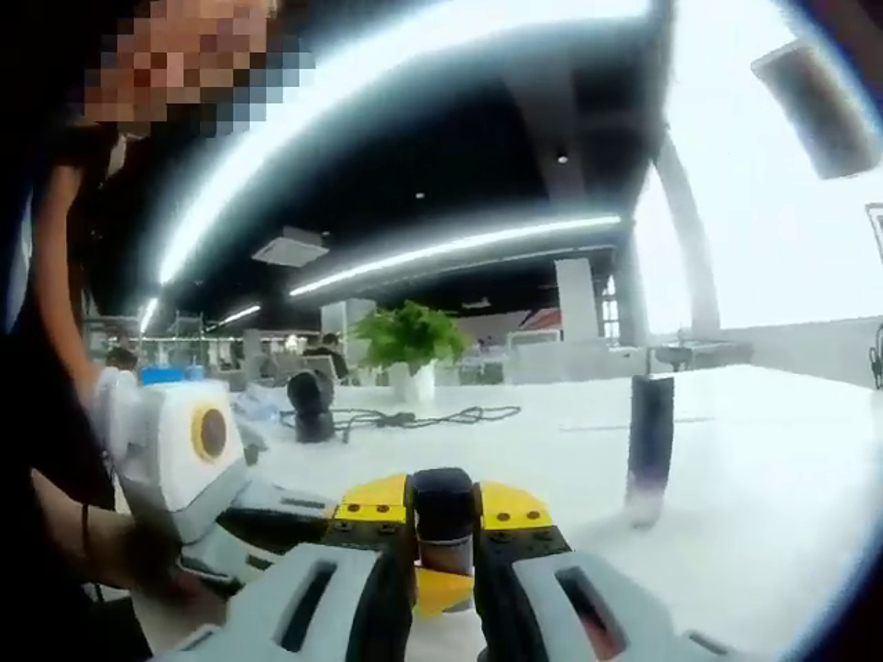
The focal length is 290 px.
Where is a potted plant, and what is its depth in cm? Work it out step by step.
Pixel: (411, 337)
Opposite edges: (385, 369), (443, 313)
Size in pixels = √((443 − 385)² + (369 − 313)²) = 81 px
Physical size ≈ 24.0 cm
Distance from the camera = focal length × physical size / size in pixels = 290 × 24.0 / 81 = 85.9 cm
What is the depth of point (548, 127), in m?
1.925
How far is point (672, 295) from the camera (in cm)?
235.2
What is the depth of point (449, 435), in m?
0.517
